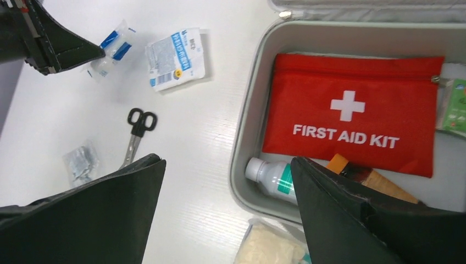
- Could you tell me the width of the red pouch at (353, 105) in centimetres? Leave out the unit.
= 12.2
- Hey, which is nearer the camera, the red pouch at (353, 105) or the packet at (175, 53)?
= red pouch
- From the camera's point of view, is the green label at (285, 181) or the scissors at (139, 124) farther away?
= scissors
